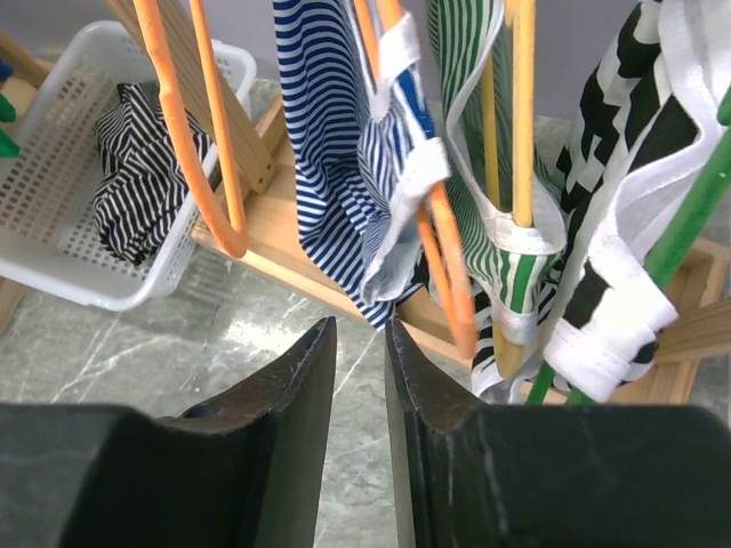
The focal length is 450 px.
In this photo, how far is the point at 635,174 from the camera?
159 millimetres

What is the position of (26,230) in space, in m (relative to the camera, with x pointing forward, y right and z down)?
(0.573, -0.449, -0.054)

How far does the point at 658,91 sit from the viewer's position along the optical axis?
8.35 inches

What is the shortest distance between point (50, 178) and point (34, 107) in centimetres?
8.8

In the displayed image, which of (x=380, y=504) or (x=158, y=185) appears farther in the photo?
(x=158, y=185)

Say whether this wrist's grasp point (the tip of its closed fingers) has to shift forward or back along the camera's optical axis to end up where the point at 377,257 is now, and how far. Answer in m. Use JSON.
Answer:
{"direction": "forward", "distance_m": 0.113}

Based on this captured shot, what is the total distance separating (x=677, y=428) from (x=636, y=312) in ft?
0.32

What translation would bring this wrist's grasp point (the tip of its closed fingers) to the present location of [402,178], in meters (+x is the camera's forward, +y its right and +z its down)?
(0.015, 0.016, -0.053)

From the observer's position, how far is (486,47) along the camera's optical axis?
0.643 ft

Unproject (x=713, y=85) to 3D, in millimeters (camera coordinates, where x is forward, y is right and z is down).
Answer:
(180, 138, -76)

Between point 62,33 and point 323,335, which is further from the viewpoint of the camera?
point 62,33

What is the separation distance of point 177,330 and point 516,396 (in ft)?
1.49

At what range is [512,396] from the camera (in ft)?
0.81

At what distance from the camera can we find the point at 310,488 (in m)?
0.11

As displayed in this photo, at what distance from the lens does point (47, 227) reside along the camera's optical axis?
595mm

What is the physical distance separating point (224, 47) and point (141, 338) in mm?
381

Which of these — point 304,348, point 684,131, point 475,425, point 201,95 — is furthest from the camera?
point 201,95

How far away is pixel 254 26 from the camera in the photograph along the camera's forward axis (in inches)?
22.72

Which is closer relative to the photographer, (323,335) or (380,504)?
(323,335)

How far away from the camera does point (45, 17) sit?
0.66 meters

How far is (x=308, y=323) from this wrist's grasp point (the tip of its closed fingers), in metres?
0.41

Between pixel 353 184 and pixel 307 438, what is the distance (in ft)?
1.09

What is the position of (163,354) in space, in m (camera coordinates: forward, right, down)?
(0.556, -0.262, 0.103)

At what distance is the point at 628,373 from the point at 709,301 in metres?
0.44

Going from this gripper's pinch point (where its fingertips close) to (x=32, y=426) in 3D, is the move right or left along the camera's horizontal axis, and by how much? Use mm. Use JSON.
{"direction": "left", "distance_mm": 20}

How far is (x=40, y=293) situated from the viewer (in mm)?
596

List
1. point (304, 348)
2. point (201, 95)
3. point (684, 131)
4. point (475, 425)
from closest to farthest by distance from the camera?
point (475, 425)
point (304, 348)
point (684, 131)
point (201, 95)
